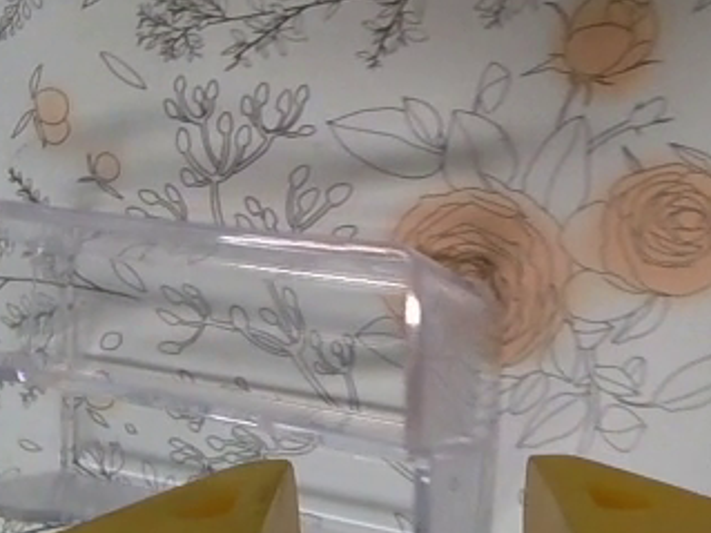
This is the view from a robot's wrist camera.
In this photo, of the spot at pixel (x=43, y=170) and the spot at pixel (x=429, y=103), the one closer to the camera is the spot at pixel (x=429, y=103).
Between the spot at pixel (x=273, y=511) and the spot at pixel (x=244, y=313), the lens is nearest to the spot at pixel (x=273, y=511).
The camera is separated from the spot at pixel (x=88, y=342) by 21.7 centimetres.
